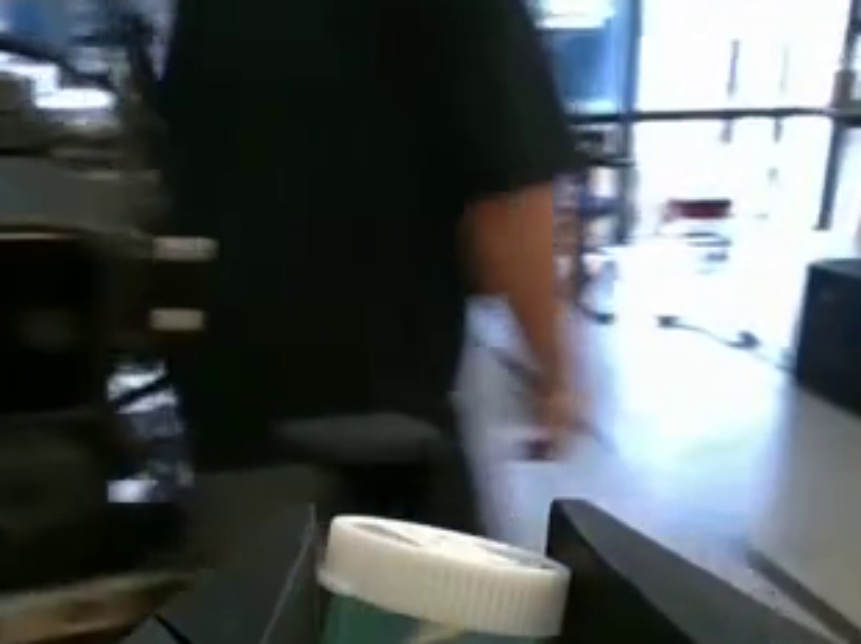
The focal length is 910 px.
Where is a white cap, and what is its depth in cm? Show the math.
Pixel: (445, 578)
Edge pixels: (326, 553), (562, 602)
Apparent span = √((562 - 326)² + (602 - 553)²) = 241 px
Physical span ≈ 2.4 cm
Depth = focal length × physical span / apparent span = 910 × 2.4 / 241 = 9.1 cm
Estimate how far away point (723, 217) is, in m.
4.846
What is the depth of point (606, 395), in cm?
327.9
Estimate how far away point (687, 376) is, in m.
3.443
